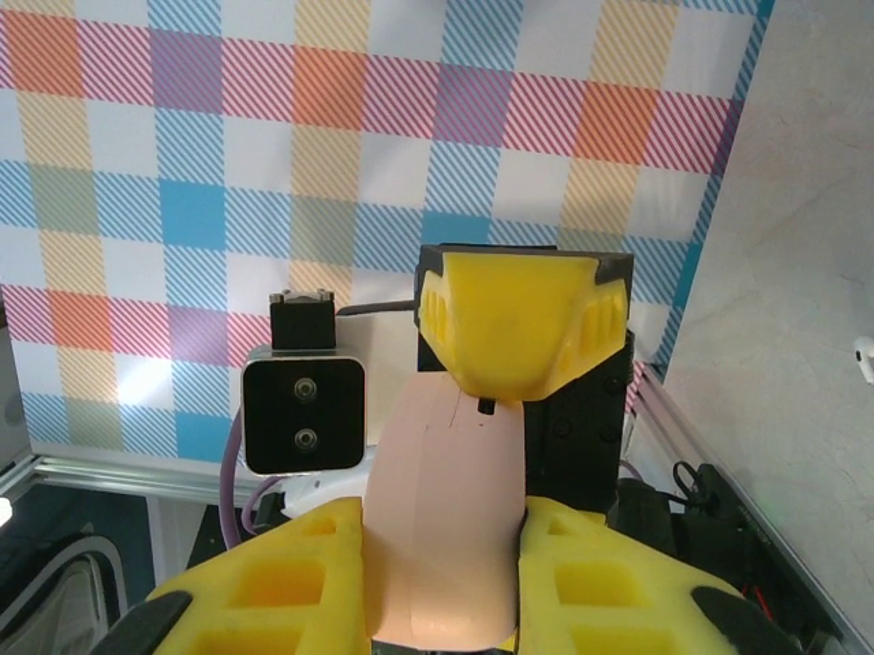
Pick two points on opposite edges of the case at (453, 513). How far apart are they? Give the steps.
Physical size ~ 2.5 cm
Endpoints: (362, 505), (521, 519)
Size in pixels = sqrt((521 - 362)**2 + (519 - 505)**2) = 160 px
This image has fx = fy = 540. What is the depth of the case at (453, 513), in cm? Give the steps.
Distance from the camera = focal length * physical size / size in pixels = 540 * 2.5 / 160 = 8.4 cm
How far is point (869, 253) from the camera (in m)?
0.39
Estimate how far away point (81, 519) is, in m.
2.89
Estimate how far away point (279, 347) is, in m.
0.19
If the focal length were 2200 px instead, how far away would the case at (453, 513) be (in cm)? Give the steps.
Distance from the camera = focal length * physical size / size in pixels = 2200 * 2.5 / 160 = 34.4 cm
